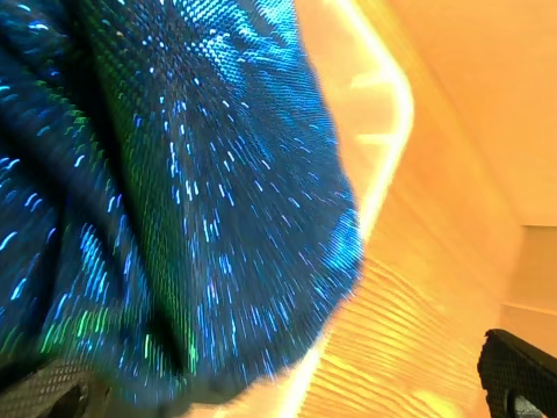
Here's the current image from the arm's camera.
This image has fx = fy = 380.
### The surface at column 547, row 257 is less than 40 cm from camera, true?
Nope.

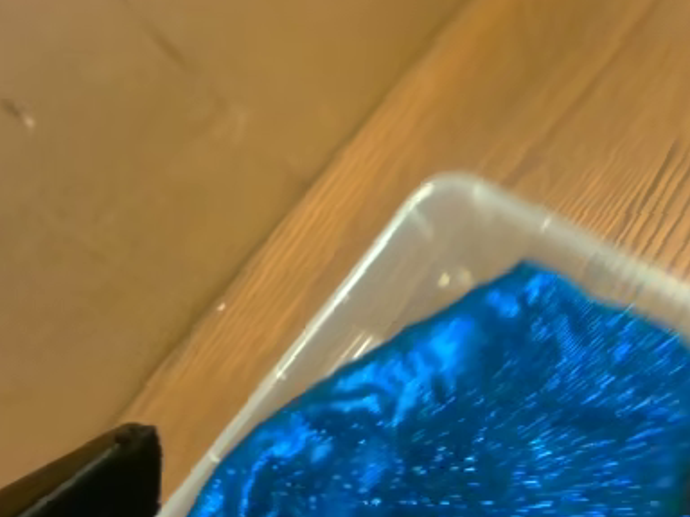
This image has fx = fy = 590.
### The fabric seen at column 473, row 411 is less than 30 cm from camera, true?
Yep.

